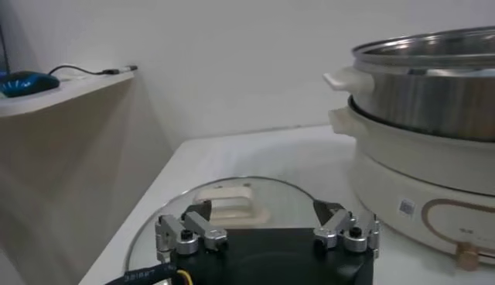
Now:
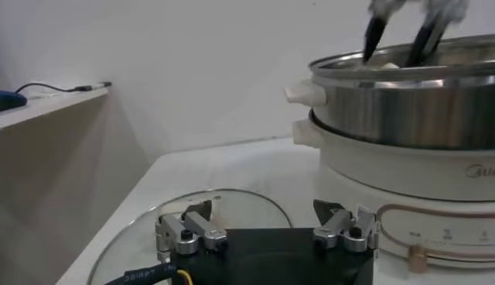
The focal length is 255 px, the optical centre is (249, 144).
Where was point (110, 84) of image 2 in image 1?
[136, 68]
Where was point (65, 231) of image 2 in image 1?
[91, 212]
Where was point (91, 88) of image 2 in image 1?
[118, 72]
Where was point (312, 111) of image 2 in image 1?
[351, 99]
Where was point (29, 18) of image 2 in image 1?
out of view
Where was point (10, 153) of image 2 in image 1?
[40, 135]
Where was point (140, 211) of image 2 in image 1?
[172, 195]
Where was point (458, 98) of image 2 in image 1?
out of view
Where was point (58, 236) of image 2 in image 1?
[84, 216]
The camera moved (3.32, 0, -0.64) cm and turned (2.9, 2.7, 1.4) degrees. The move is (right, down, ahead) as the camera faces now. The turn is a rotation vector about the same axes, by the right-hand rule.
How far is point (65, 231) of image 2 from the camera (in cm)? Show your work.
Match in image 1: (91, 212)
Lens distortion: small
Without the rotation = (91, 212) rotated by (-2.9, -2.7, -1.4) degrees = (73, 233)
Parallax in x = 73 - 65 = 8 px, too small to triangulate
Depth ~ 85.2 cm
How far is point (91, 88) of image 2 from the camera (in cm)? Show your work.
Match in image 1: (118, 72)
Lens distortion: small
Without the rotation = (118, 72) rotated by (-2.9, -2.7, -1.4) degrees = (103, 87)
Parallax in x = 103 - 91 = 12 px
Pixels from centre = 103 - 249 = -146 px
Depth = (focal length * move right - pixels from centre * move ahead) / parallax = (255 * 3.32 - (-146) * (-0.64)) / 12 = (846.6 - 93.44) / 12 = 753.16 / 12 = 62.8 cm
